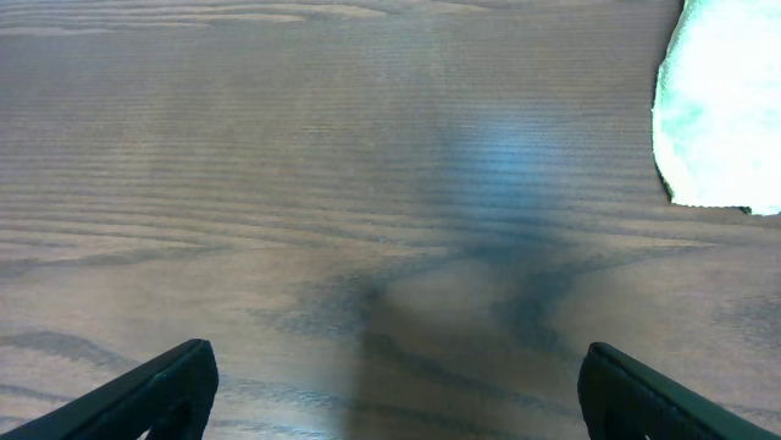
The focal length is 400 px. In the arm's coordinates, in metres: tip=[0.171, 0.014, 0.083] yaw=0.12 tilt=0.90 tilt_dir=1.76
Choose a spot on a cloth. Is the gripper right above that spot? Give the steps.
Cloth: at (716, 105)
Spot straight below the gripper: (409, 384)
Error right in the image: about 0.172 m
Error up in the image: about 0.141 m
Image right, in the arm's axes = (cos(yaw), sin(yaw)) = (cos(0.12), sin(0.12)) = (0.993, 0.120)
Image up, in the arm's axes = (-sin(yaw), cos(yaw)) = (-0.120, 0.993)
Move = error right * image right + error up * image up = 0.172 * (0.993, 0.120) + 0.141 * (-0.120, 0.993) = (0.154, 0.161) m
Goal = tip + move = (0.171, 0.014) + (0.154, 0.161) = (0.325, 0.175) m
Length of the move = sqrt(0.154^2 + 0.161^2) = 0.223 m
Lined up (within 0.02 m)? 0.223 >= 0.02, so no
